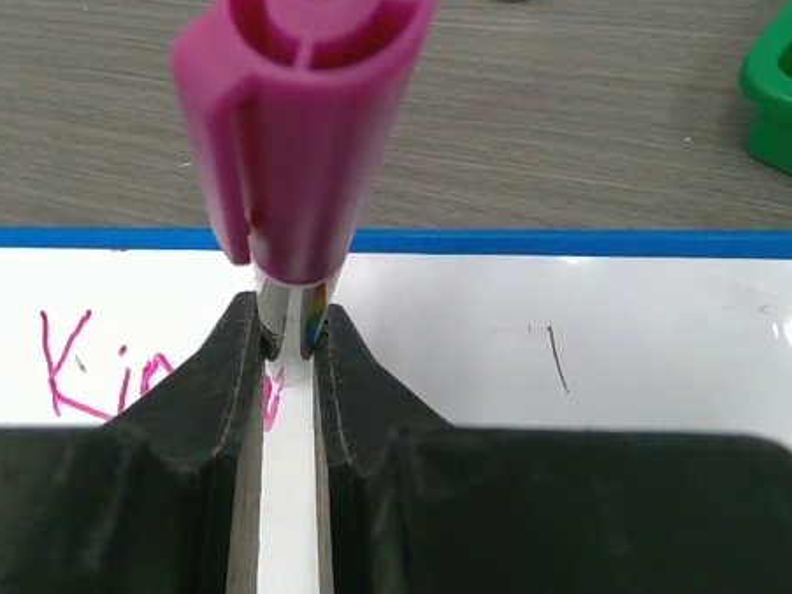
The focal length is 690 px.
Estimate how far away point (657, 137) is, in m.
0.334
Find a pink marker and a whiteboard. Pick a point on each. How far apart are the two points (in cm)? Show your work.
Pink marker: at (294, 67), depth: about 4.6 cm
Whiteboard: at (606, 331), depth: about 17.5 cm
Offset across the image: about 8.6 cm
Depth offset = 17.5 - 4.6 = 12.9 cm
Total distance = sqrt(offset across the image^2 + depth offset^2) = sqrt(8.6^2 + 12.9^2) = 15.5 cm
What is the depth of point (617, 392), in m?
0.176
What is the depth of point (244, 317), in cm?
13.1
